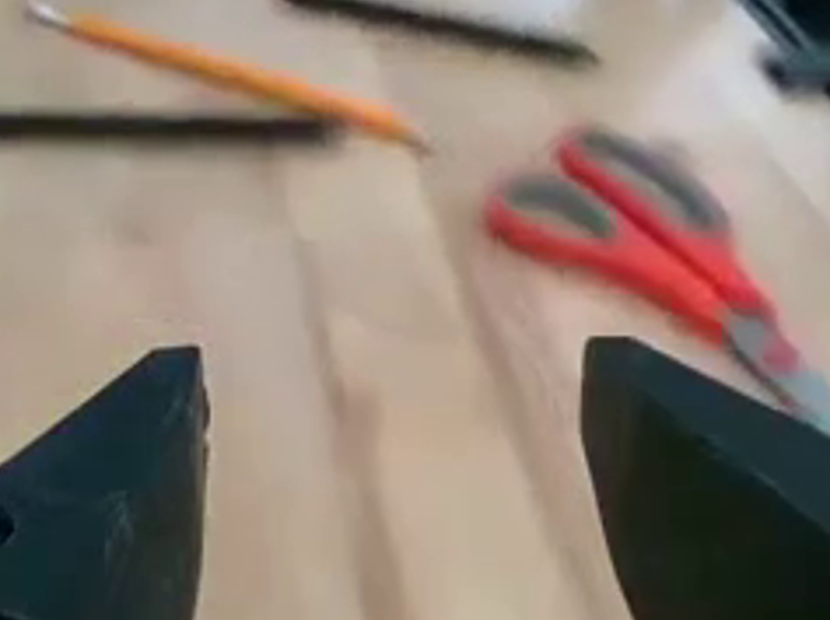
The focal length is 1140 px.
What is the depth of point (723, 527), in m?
0.08
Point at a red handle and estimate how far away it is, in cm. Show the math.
Position in the image: (548, 218)
Edge pixels: (494, 190), (725, 306)
Size in pixels = sqrt((725 - 494)^2 + (306 - 190)^2) = 258 px
Physical size ≈ 8.3 cm
Depth = focal length * physical size / size in pixels = 1140 * 8.3 / 258 = 36.7 cm
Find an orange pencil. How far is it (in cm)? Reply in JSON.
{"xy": [229, 75], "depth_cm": 44.9}
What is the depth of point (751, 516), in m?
0.07
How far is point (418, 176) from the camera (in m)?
0.40
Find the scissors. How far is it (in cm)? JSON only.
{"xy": [618, 218], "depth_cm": 37.6}
